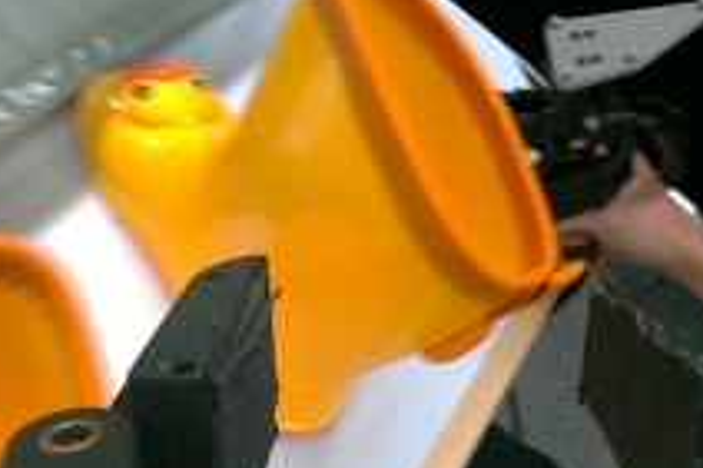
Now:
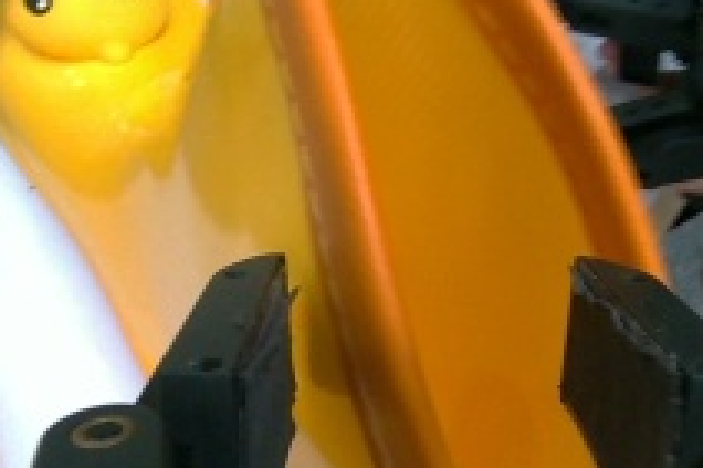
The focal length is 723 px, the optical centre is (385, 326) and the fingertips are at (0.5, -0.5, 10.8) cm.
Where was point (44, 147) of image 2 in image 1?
[133, 188]
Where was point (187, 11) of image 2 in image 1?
[226, 112]
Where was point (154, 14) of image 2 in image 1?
[211, 105]
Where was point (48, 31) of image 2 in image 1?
[148, 109]
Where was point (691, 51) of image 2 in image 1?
[546, 135]
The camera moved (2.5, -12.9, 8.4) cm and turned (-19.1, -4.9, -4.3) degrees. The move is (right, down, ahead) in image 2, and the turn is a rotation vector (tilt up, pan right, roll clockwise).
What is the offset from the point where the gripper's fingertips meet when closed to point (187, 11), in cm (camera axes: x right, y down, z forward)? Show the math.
Same point in image 1: (226, 112)
Lens distortion: small
Without the rotation = (226, 112) rotated by (19.1, 4.9, 4.3) degrees = (297, -197)
Disparity in y = -197 − 11 = -208 px
Pixels from centre = -197 − 326 = -523 px
Depth = (focal length × move down − pixels from centre × move ahead) / disparity = (723 × (-12.9) − (-523) × 8.4) / (-208) = (-9326.7 − (-4393.2)) / (-208) = -4933.5 / (-208) = 23.7 cm
Right of the camera = (x − centre x) × depth / focal length = (187 − 385) × 23.7 / 723 = -6.5 cm
Down from the camera = (y − centre y) × depth / focal length = (11 − 326) × 23.7 / 723 = -10.3 cm
From the fingertips = (right, down, depth) − fingertips = (-6.5, -10.3, 23.7) − (0.5, -0.5, 10.8) = (-7.0, -9.8, 12.9) cm
Between the fingers? no
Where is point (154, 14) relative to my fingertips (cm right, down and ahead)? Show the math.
Same point in image 1: (211, 105)
Lens distortion: small
Without the rotation = (211, 105) rotated by (19.1, 4.9, 4.3) degrees = (280, -207)
Disparity in y = -207 − 14 = -221 px
Pixels from centre = -207 − 326 = -533 px
Depth = (focal length × move down − pixels from centre × move ahead) / disparity = (723 × (-12.9) − (-533) × 8.4) / (-221) = (-9326.7 − (-4477.2)) / (-221) = -4849.5 / (-221) = 21.9 cm
Right of the camera = (x − centre x) × depth / focal length = (154 − 385) × 21.9 / 723 = -7.0 cm
Down from the camera = (y − centre y) × depth / focal length = (14 − 326) × 21.9 / 723 = -9.5 cm
From the fingertips = (right, down, depth) − fingertips = (-7.0, -9.5, 21.9) − (0.5, -0.5, 10.8) = (-7.5, -9.0, 11.1) cm
Between the fingers? no
